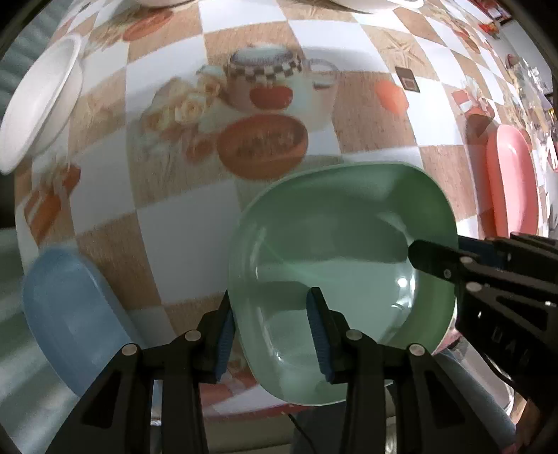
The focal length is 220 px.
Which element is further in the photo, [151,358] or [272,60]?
[272,60]

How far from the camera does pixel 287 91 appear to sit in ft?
0.359

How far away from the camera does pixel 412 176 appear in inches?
3.72

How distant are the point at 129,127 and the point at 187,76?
4.7cm

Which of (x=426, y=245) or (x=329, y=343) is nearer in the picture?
(x=329, y=343)

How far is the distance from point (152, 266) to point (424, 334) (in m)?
0.172

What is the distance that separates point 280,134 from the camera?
111mm

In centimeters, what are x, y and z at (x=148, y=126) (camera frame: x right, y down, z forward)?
(-7.6, -6.0, 10.3)

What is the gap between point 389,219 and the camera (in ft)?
0.363

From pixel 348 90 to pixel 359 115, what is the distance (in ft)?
0.058

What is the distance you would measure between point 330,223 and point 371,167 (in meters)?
0.034

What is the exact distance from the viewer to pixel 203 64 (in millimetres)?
104

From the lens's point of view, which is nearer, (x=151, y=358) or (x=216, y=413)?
(x=151, y=358)

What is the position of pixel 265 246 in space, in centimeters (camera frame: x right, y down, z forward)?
(-0.7, 0.9, 10.7)

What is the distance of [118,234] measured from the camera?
0.340 feet

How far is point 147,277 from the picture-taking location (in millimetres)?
106

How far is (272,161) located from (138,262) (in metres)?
0.093

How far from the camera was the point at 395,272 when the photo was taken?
0.115 m

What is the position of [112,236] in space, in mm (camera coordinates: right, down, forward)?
(-99, 4, 103)

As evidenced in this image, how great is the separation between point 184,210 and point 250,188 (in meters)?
0.036

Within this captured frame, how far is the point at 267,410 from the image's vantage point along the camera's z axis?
0.115 m
